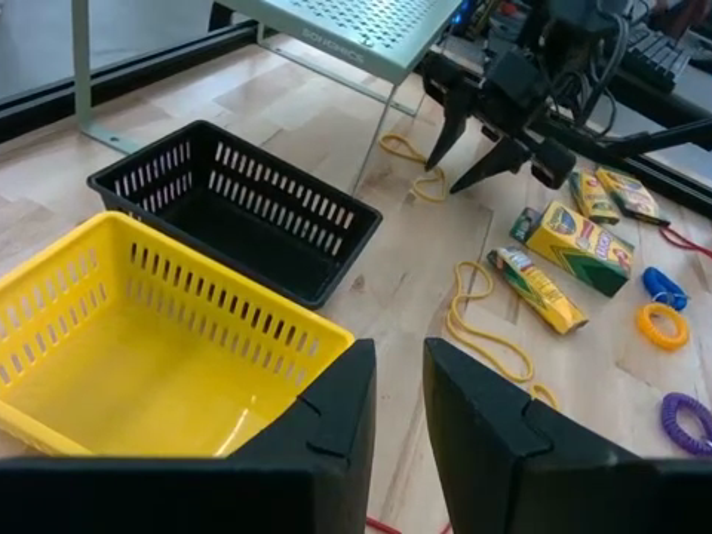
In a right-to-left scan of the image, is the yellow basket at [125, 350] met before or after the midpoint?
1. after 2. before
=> 1.
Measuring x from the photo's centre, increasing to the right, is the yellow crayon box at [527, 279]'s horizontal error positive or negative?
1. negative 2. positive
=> 2.
